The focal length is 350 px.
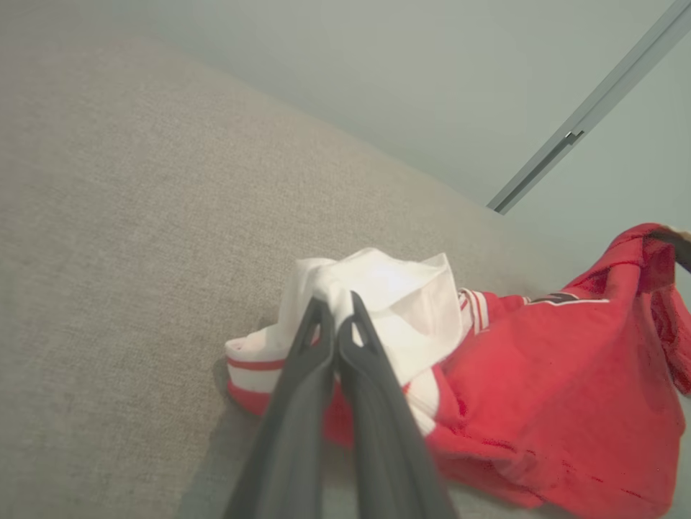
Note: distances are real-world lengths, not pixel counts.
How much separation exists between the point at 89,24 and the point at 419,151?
0.612 meters

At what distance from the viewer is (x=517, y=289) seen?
0.347 meters

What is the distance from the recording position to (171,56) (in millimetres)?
334

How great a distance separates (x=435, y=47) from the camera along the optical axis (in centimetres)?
65.1

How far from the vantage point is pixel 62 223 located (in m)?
0.162

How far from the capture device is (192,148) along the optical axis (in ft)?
0.802

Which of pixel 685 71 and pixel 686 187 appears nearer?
pixel 685 71

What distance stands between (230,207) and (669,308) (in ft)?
1.755

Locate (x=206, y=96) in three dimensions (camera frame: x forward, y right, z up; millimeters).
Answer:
(309, -121, 142)

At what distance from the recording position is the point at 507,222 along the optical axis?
0.493 metres

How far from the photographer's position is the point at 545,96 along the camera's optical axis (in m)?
0.711

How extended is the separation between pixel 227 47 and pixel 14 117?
0.547 m

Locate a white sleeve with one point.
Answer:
[386,302]

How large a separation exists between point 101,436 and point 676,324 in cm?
57.9

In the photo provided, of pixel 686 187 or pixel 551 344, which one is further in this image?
pixel 686 187

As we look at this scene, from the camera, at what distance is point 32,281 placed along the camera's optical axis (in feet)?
0.463

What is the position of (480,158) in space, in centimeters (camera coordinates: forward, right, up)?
(79.4, 29.7, 22.4)
